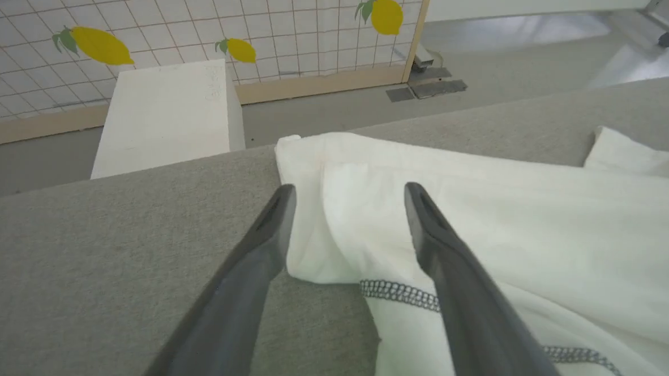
Question: I'm trying to tell which is farther from the camera, the surface at (586,137) or the surface at (50,367).
Answer: The surface at (586,137)

Question: From this vantage point, how far off is the surface at (326,344)? Round it.
Answer: 13cm

Question: Distance, the surface at (582,143) to the surface at (50,367)? Round it.
Answer: 37cm

